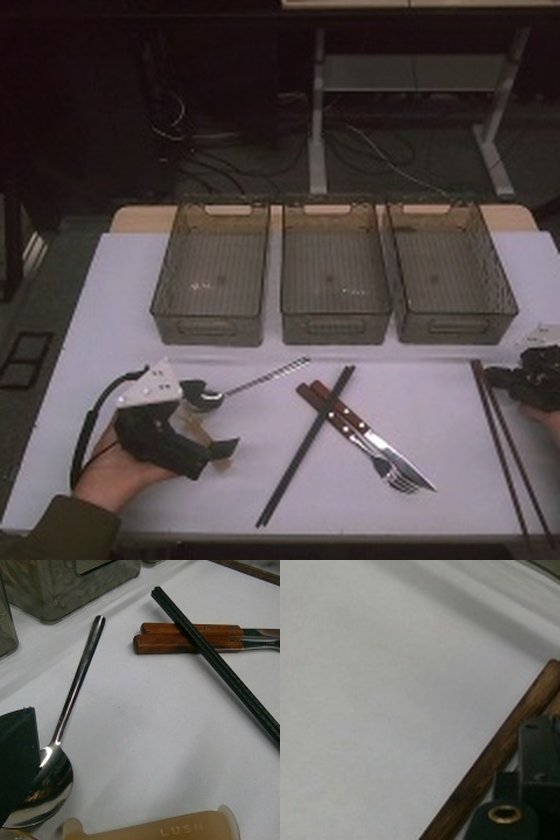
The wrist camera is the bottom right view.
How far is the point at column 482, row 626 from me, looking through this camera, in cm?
Around 13.3 centimeters
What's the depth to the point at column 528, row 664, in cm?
Around 12.3 centimeters
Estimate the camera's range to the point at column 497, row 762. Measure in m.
Around 0.100 meters
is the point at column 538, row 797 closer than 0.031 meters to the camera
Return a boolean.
False
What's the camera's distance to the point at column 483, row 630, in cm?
Around 13.2 centimeters
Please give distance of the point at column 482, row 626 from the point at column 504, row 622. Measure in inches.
Around 0.3 inches
